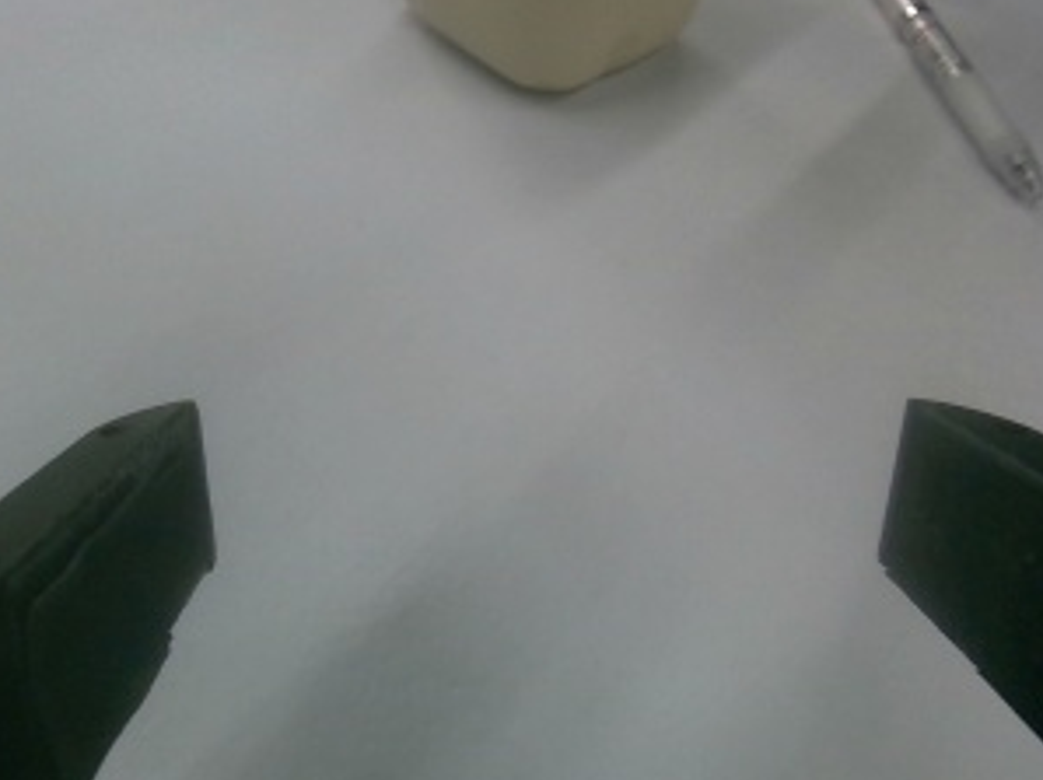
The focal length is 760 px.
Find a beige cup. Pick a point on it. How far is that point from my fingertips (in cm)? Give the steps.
Where the fingertips would meet: pixel (542, 428), depth ≈ 11.2 cm
Beige cup: pixel (558, 26), depth ≈ 21.1 cm
Ahead = object depth - fingertip depth = 21.1 - 11.2 = 9.9 cm
Right of the fingertips ≈ 1.4 cm
Down from the fingertips ≈ -10.7 cm
Distance = √(ahead² + right² + down²) = √(9.9² + 1.4² + (-10.7)²) = 14.6 cm
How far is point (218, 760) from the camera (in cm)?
12.5
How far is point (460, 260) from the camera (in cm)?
19.5
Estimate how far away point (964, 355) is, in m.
0.189
